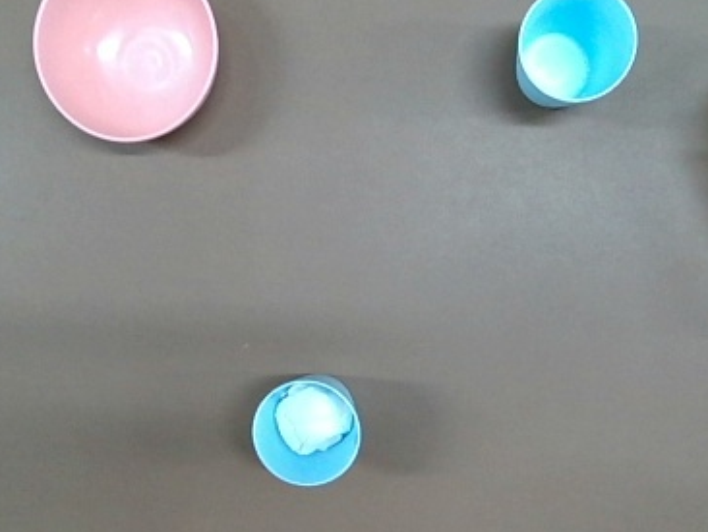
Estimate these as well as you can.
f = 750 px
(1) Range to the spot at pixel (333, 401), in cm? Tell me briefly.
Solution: The spot at pixel (333, 401) lies at roughly 59.7 centimeters from the camera.
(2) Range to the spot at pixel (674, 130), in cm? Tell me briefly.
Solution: The spot at pixel (674, 130) lies at roughly 58.0 centimeters from the camera.
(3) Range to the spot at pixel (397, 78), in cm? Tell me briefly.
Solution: The spot at pixel (397, 78) lies at roughly 59.1 centimeters from the camera.
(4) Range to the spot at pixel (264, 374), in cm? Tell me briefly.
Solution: The spot at pixel (264, 374) lies at roughly 60.7 centimeters from the camera.
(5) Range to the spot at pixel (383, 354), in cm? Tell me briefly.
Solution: The spot at pixel (383, 354) lies at roughly 60.1 centimeters from the camera.
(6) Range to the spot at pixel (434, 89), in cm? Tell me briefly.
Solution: The spot at pixel (434, 89) lies at roughly 59.0 centimeters from the camera.
